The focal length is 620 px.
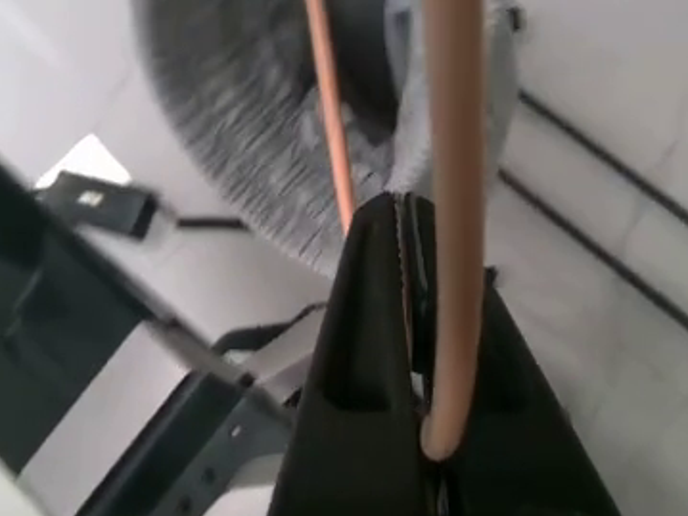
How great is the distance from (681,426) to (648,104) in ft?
1.87

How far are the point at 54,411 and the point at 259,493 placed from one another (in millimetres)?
155

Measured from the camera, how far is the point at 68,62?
1321 millimetres

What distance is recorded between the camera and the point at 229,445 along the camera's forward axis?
42.4 cm

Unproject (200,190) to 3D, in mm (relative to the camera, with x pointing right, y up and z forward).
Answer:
(-280, 132, 1209)

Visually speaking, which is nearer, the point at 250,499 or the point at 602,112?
the point at 250,499

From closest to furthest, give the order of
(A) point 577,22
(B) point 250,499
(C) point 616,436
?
(B) point 250,499 → (C) point 616,436 → (A) point 577,22

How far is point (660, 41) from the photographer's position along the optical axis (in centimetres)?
114.0

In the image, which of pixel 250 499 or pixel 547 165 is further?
pixel 547 165

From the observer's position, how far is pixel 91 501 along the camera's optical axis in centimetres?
41.4

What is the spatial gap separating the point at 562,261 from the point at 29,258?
87.2 centimetres

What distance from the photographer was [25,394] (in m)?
0.43

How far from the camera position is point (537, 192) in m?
1.11

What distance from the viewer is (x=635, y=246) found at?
1062 mm

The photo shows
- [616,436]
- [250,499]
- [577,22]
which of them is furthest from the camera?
[577,22]

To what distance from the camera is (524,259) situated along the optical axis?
1.08 m

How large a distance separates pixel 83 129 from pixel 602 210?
103.7cm

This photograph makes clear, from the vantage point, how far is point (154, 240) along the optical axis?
120.8cm

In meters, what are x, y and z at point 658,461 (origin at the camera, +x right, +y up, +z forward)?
(0.500, -0.322, 0.982)

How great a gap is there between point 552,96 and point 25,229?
3.228ft

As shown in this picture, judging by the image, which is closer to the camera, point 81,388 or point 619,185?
point 81,388

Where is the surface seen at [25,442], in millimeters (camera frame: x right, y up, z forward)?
(-220, -127, 430)

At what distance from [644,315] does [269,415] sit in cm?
82.4
